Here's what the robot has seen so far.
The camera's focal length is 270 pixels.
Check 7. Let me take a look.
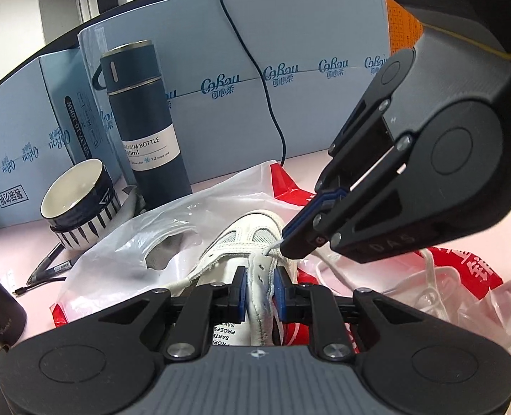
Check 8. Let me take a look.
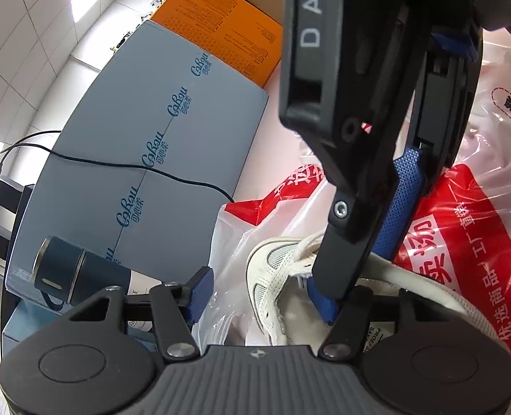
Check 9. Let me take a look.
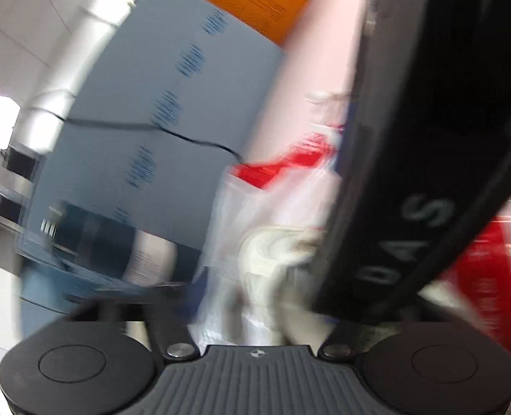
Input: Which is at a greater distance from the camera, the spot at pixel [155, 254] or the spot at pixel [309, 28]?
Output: the spot at pixel [309, 28]
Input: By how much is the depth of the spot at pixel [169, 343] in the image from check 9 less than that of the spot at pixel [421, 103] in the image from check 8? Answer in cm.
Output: 3.2 cm
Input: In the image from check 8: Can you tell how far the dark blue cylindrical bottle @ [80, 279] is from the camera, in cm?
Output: about 22.4 cm
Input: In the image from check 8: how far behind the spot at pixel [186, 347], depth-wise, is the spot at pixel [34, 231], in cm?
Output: about 19.6 cm
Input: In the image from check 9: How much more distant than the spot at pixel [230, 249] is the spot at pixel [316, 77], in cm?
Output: about 4.9 cm
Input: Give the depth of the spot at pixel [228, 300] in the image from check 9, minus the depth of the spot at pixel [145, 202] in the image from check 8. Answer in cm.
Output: -10.1 cm
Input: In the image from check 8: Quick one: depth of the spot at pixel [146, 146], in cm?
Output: about 35.0 cm
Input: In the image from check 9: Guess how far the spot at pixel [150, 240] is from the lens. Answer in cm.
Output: about 29.1 cm
